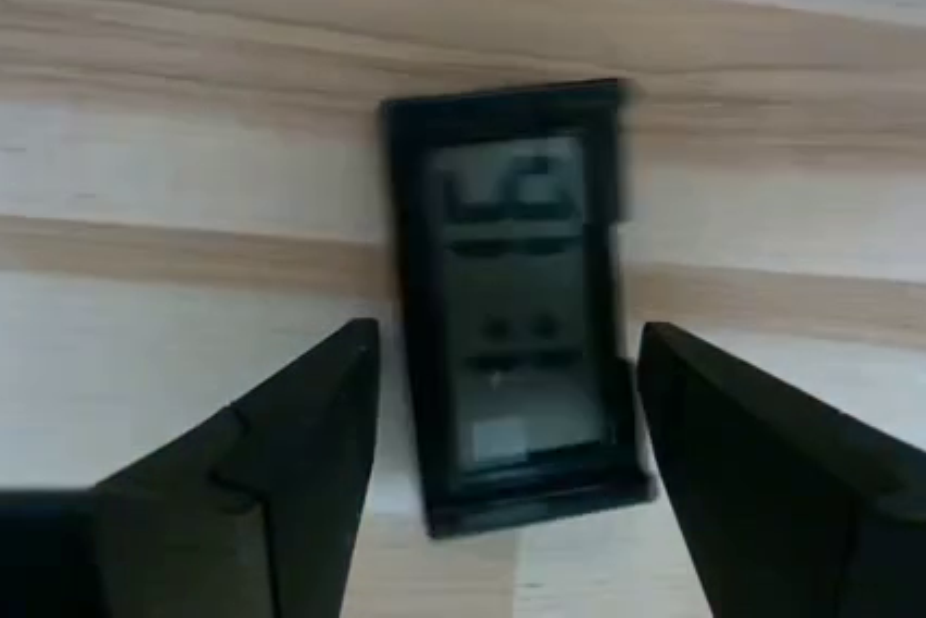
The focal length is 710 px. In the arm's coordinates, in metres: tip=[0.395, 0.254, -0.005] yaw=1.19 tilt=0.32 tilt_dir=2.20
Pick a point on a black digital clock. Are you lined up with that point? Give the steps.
Black digital clock: pixel (503, 153)
Spot straight below the gripper: (511, 349)
Gap right in the image ≈ -0.001 m
Gap up in the image ≈ 0.030 m
Image right, in the arm's axes = (cos(yaw), sin(yaw)) = (cos(1.19), sin(1.19)) = (0.372, 0.928)
Image up, in the arm's axes = (-sin(yaw), cos(yaw)) = (-0.928, 0.372)
Move = gap right × image right + gap up × image up = -0.001 × (0.372, 0.928) + 0.030 × (-0.928, 0.372) = (-0.028, 0.010) m
New position = tip + move = (0.395, 0.254) + (-0.028, 0.010) = (0.367, 0.264) m
Length of the move = √((-0.028)² + 0.010²) = 0.030 m
Lined up (within 0.02 m)? 0.030 ≥ 0.02, so no
